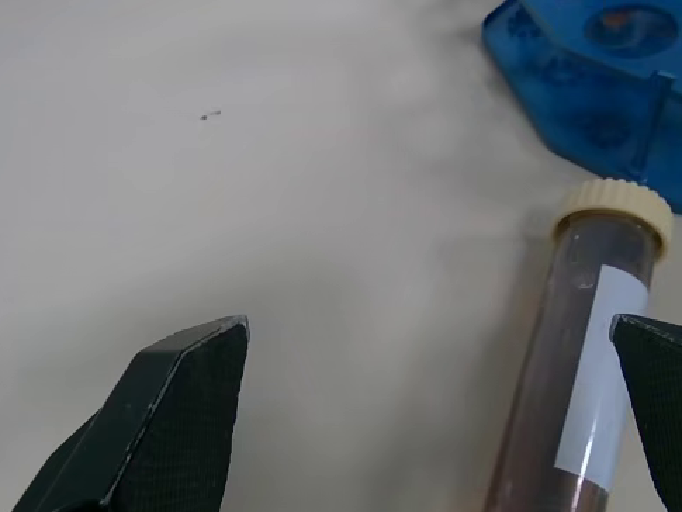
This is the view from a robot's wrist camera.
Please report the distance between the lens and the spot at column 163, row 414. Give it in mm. about 67 millimetres
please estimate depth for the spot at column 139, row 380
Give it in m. about 0.071 metres
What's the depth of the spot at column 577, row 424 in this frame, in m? about 0.124 metres
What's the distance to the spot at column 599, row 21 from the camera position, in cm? about 17.7 centimetres
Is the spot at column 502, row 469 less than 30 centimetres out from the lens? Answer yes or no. yes
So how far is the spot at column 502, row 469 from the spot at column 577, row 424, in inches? about 0.8 inches
